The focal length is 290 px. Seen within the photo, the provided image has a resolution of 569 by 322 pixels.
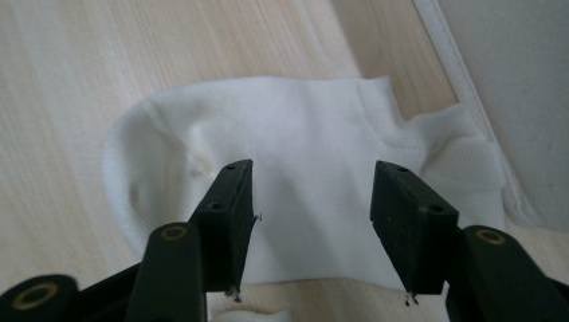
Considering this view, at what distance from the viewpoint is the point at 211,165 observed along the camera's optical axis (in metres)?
0.125

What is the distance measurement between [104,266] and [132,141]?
5.4 centimetres

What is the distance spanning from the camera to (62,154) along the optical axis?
4.93 inches

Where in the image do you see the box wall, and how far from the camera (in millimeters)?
(515,81), 101 millimeters

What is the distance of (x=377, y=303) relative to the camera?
0.122 meters

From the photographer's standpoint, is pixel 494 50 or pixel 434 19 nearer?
pixel 494 50

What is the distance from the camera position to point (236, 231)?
0.243 feet

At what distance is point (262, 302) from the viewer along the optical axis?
0.121 metres

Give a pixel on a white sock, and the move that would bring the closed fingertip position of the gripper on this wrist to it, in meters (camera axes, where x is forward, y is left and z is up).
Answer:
(302,195), offset (0.012, 0.001, -0.008)

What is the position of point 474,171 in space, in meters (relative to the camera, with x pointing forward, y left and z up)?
(0.126, -0.083, -0.004)

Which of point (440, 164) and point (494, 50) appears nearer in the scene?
point (494, 50)

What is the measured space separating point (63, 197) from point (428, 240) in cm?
13.9

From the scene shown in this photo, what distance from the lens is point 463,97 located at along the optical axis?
12.6 cm

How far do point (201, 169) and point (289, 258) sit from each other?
0.053 meters

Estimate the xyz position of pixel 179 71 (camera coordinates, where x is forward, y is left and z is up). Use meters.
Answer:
(0.129, 0.047, 0.040)

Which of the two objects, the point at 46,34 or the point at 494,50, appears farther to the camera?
the point at 46,34

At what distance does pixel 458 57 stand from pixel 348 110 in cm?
5.1

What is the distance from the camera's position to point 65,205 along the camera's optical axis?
123 millimetres

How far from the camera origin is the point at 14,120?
0.415 ft
